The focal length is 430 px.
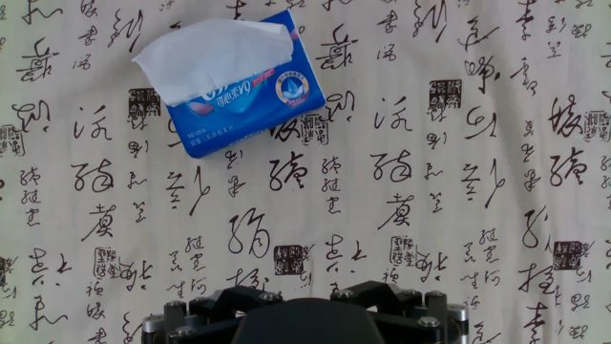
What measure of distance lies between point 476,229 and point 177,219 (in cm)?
30.5

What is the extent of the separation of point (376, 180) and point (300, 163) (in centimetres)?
8.0

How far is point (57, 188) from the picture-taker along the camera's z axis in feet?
1.42

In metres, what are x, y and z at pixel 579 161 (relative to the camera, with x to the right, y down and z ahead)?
(0.277, -0.018, 0.442)

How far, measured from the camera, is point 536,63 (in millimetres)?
437

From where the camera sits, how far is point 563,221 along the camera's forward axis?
44.2cm

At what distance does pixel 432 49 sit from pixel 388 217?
17.5 cm

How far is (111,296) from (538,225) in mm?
435

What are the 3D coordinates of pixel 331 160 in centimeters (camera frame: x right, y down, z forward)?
(2.3, -1.9, 43.8)

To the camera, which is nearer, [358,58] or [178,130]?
[178,130]

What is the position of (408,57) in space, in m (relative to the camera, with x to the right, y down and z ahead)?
(0.100, -0.122, 0.436)

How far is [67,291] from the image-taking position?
435mm

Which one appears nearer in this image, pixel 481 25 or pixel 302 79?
pixel 302 79

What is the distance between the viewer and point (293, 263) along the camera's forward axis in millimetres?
437

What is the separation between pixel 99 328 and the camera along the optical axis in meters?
0.44

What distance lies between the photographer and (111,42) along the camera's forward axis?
427 millimetres

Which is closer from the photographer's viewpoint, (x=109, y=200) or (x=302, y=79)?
(x=302, y=79)

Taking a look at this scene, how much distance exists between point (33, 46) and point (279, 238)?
310mm

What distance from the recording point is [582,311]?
0.45m

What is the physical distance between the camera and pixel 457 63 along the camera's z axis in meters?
0.44

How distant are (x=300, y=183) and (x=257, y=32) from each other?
15.7 cm
